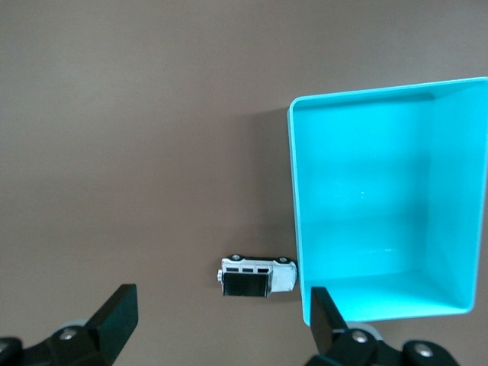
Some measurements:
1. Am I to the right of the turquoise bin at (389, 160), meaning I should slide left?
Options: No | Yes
No
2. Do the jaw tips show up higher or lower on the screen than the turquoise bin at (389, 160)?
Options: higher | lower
lower
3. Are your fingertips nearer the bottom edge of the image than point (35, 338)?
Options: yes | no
no
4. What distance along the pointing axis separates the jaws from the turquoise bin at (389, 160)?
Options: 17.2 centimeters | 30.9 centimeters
30.9 centimeters
